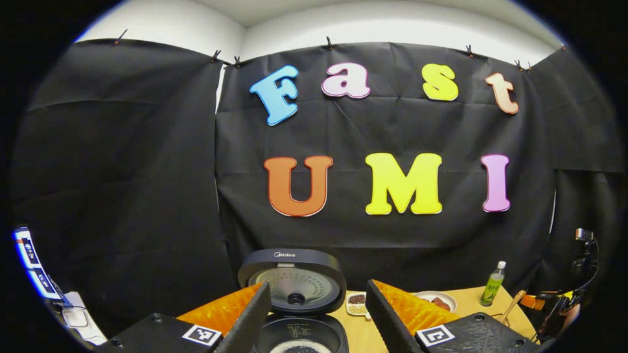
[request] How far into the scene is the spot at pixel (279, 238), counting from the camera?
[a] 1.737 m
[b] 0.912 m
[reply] b
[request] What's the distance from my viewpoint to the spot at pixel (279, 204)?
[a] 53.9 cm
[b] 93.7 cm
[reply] b
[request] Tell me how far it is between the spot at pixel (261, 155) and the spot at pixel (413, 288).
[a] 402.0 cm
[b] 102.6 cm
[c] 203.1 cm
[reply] b
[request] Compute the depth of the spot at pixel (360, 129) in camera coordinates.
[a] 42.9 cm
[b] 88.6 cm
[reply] b
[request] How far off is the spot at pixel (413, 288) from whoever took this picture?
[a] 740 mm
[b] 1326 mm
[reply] a
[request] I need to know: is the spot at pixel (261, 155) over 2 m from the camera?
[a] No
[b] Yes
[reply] a
